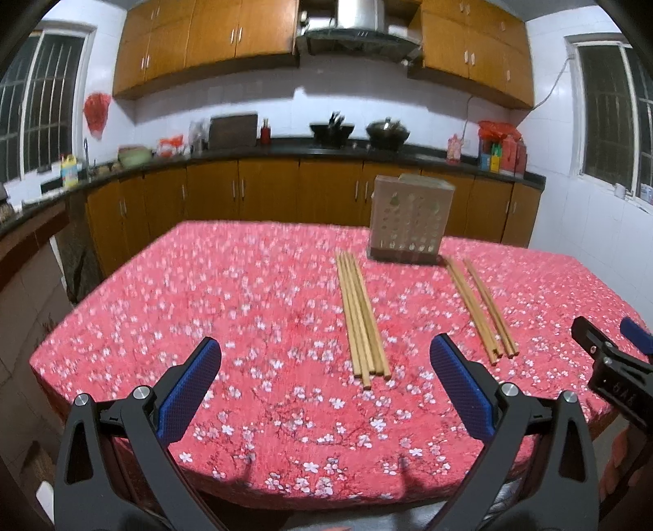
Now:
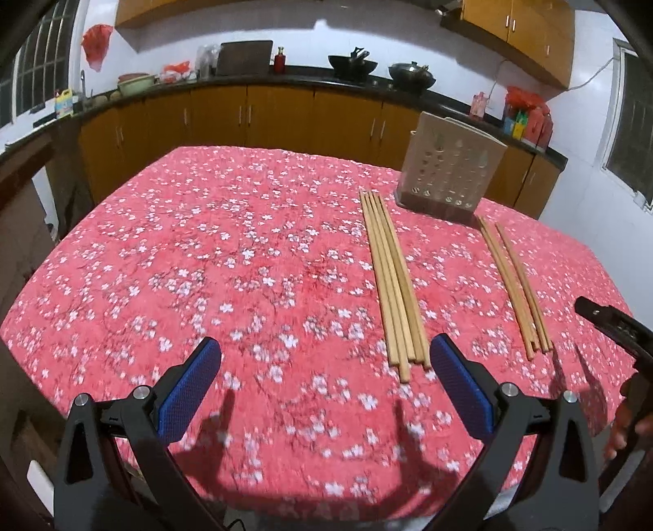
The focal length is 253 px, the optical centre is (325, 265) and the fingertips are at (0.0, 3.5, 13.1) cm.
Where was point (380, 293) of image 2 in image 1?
[347, 327]
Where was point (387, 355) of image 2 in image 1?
[352, 370]
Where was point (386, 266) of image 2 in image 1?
[353, 307]
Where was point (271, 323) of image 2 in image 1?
[263, 353]
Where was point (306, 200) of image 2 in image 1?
[291, 265]
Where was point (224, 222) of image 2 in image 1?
[226, 286]
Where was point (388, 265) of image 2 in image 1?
[355, 306]
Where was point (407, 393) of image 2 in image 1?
[369, 396]
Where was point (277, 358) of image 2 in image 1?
[268, 375]
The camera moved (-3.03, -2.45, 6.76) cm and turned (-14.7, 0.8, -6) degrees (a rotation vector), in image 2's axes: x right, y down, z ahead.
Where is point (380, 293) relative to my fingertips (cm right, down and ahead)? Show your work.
Match in image 1: (347, 327)
Lens distortion: small
Corrected for the turn = (347, 327) rotated by (14.7, -0.8, 6) degrees = (340, 263)
Shift in x = 340 - 380 = -40 px
Pixels from centre = 340 - 325 = 15 px
Depth = (focal length × move right - pixels from centre × move ahead) / shift = (253 × (-3.03) - 15 × 6.76) / (-40) = (-766.59 - 101.4) / (-40) = -867.99 / (-40) = 21.7 cm
Right of the camera = (x - centre x) × depth / focal length = (380 - 325) × 21.7 / 253 = 4.7 cm
Down from the camera = (y - centre y) × depth / focal length = (293 - 265) × 21.7 / 253 = 2.4 cm
From the fingertips = (right, down, depth) - fingertips = (4.7, 2.4, 21.7) - (0.0, 3.5, 13.1) = (4.7, -1.1, 8.6) cm
If I closed now, would that point be between the fingertips? no
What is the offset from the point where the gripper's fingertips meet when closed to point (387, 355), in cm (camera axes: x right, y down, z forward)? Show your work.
Match in image 1: (352, 370)
Lens distortion: small
Corrected for the turn = (352, 370) rotated by (14.7, -0.8, 6) degrees = (340, 302)
Shift in y = 302 - 355 = -53 px
Pixels from centre = 302 - 265 = 37 px
Depth = (focal length × move down - pixels from centre × move ahead) / shift = (253 × (-2.45) - 37 × 6.76) / (-53) = (-619.85 - 250.12) / (-53) = -869.97 / (-53) = 16.4 cm
Right of the camera ≈ 4.3 cm
Down from the camera ≈ 6.2 cm
From the fingertips = (right, down, depth) - fingertips = (4.3, 6.2, 16.4) - (0.0, 3.5, 13.1) = (4.3, 2.7, 3.3) cm
If I closed now, would that point be between the fingertips? no
